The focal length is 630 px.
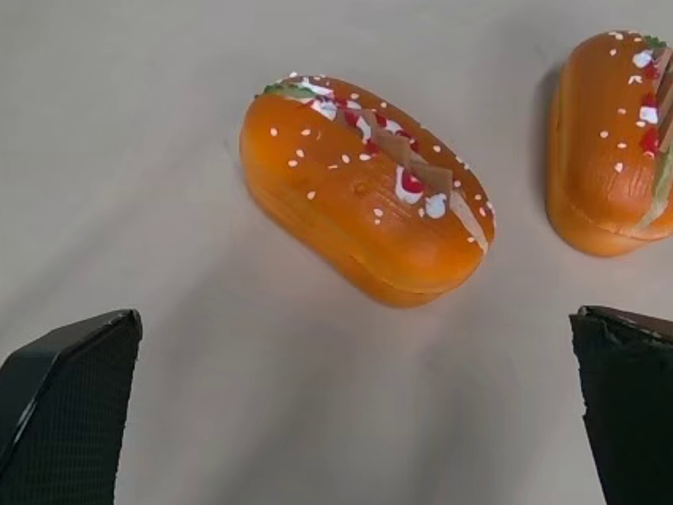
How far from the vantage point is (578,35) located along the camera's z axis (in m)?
0.279

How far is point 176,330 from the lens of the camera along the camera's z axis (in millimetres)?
185

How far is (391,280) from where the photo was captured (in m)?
0.191

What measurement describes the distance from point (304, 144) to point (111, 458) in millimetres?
123

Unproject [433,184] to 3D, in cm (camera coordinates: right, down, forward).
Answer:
(2.9, -2.0, 18.8)

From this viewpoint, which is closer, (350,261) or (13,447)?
(13,447)

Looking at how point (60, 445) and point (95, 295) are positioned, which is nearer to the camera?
point (60, 445)

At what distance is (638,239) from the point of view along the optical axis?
216 mm

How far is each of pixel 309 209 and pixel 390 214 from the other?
0.082 feet

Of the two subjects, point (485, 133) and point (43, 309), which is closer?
point (43, 309)

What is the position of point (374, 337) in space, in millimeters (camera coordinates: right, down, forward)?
(12, 27, 194)

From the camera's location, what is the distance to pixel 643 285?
218mm

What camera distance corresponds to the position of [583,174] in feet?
0.698

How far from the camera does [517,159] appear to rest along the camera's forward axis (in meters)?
0.239

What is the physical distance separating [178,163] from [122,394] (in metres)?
0.135

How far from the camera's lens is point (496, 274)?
212mm

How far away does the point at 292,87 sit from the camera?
19.9cm

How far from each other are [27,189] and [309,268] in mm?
96

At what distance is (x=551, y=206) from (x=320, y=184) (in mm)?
88

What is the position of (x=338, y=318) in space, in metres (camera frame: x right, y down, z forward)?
(0.000, 0.021, 0.196)

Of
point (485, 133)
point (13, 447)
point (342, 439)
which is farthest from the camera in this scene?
point (485, 133)

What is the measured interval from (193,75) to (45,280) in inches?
3.79

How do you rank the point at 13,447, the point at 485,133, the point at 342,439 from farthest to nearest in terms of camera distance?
the point at 485,133, the point at 342,439, the point at 13,447
